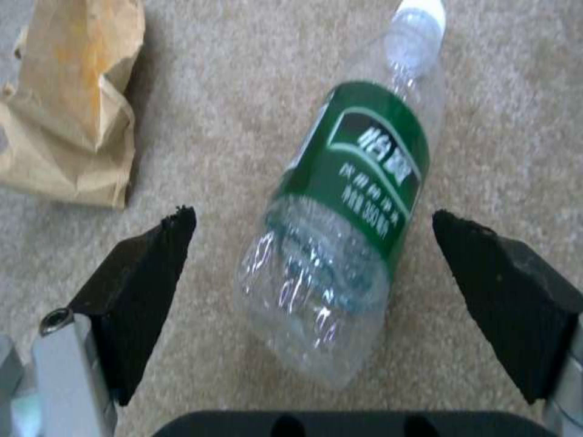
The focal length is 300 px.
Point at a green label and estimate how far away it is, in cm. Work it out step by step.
Pixel: (361, 164)
Edge pixels: (343, 216), (405, 105)
Span in pixels = sqrt((405 - 343)^2 + (216 - 105)^2) = 127 px
Physical span: about 5.0 cm
Depth = focal length * physical span / span in pixels = 300 * 5.0 / 127 = 11.8 cm
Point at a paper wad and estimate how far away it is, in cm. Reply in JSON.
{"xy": [67, 117], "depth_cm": 18.4}
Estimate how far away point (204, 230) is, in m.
0.20
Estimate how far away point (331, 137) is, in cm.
11.9
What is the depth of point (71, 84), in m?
0.20
